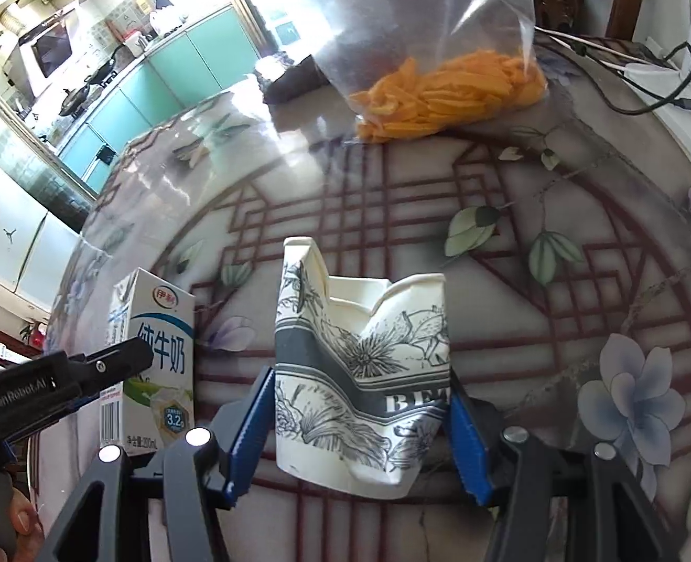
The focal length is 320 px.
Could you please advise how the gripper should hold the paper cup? Grip it gently by its sides, since it is already crumpled and could easily be crushed further.
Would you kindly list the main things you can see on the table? Crumpled paper cup, milk carton, bag of orange pieces, cables
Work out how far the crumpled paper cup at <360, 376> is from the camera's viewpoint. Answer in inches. About 4.0 in.
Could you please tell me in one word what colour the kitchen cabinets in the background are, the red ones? Turquoise
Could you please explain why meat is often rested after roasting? Resting lets the juices settle back through the meat, so less runs out when it is carved.
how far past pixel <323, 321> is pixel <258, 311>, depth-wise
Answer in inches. Pixel <258, 311> sits 3.4 in further back.
